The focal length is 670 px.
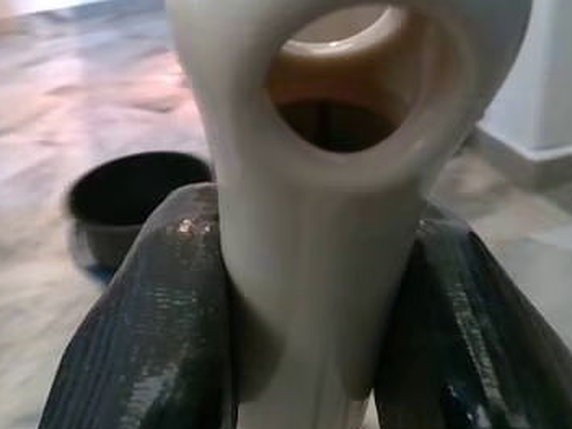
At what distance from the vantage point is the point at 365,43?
2.59 inches

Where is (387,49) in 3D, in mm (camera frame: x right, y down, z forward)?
(10, -16, 65)

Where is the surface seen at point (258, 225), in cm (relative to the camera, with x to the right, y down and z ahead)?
(-0.3, 0.1, 6.6)

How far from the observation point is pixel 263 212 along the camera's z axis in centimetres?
6.5

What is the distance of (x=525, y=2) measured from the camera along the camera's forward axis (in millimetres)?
71

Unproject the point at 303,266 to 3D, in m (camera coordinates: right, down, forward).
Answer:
(0.002, 0.005, 0.067)

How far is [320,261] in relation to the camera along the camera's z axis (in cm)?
6.7

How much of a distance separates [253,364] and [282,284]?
0.01 metres

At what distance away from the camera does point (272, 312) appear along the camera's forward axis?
2.84 inches

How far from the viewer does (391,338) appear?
0.08 metres

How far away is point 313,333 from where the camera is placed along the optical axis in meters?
0.07

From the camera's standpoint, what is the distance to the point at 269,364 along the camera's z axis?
7.8cm

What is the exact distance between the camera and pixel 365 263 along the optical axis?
68mm
